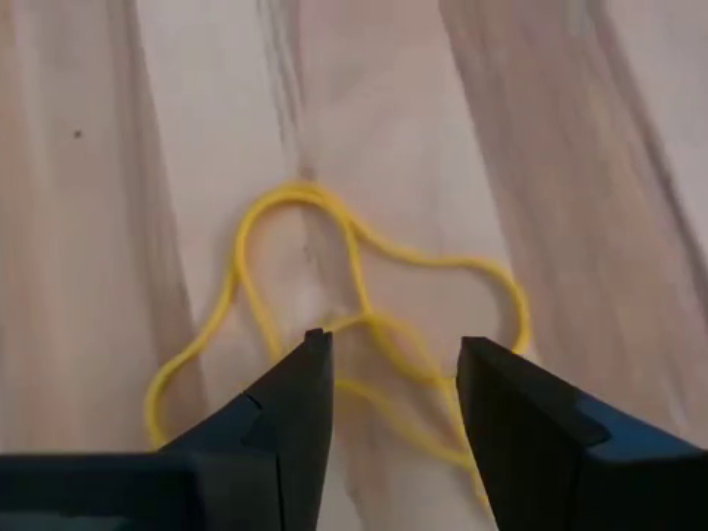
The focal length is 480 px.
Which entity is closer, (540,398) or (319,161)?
(540,398)

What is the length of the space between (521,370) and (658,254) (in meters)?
0.059

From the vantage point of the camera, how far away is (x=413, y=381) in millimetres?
121

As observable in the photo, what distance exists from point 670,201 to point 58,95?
0.579 ft

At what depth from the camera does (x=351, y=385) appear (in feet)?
0.405

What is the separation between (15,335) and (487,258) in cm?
13.9

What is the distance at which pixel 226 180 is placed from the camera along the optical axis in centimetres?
13.6

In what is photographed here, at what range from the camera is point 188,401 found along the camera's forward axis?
0.429 feet

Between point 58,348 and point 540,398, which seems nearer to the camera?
point 540,398

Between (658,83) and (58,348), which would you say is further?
(58,348)

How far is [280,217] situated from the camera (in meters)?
0.132

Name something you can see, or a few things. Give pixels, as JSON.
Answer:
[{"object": "yellow band", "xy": [370, 319]}]

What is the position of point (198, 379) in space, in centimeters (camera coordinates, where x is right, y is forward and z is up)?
(-4.3, 13.1, -3.1)

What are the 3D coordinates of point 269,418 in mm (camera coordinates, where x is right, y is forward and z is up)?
(-12, 66, -21)

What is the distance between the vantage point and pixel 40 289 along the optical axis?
0.142 meters

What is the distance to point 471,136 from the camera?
4.94 inches

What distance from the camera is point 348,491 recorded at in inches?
4.76

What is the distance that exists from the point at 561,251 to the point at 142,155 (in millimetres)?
120
